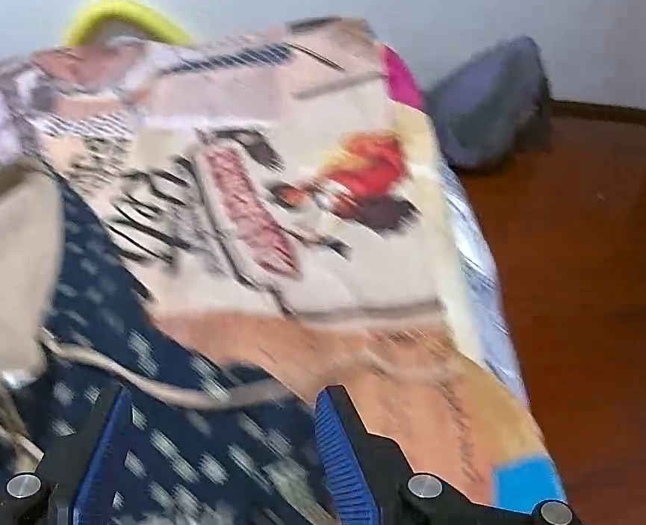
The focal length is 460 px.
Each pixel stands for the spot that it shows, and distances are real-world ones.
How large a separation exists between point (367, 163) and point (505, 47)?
0.971 metres

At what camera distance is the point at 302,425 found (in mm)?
228

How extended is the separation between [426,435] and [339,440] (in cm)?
18.8

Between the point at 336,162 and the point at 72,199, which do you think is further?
the point at 336,162

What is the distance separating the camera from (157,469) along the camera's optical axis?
22.1 centimetres

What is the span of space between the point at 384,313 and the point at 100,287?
0.211 meters

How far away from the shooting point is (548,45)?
1.397m

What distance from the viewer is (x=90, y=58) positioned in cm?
62.1

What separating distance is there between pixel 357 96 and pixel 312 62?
86 millimetres

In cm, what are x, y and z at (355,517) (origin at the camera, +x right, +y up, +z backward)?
(0.8, -4.8, -7.9)

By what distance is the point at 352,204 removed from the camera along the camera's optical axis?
457 millimetres

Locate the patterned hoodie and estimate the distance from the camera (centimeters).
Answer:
[158,463], 22.4 centimeters

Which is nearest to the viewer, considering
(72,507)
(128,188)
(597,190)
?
(72,507)

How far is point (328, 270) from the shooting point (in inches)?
14.87

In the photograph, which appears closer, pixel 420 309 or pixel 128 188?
pixel 420 309

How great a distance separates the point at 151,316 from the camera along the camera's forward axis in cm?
29.8

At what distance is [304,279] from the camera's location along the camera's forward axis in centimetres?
36.3

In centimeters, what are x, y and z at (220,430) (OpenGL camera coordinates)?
(-5.2, -9.0, -22.9)
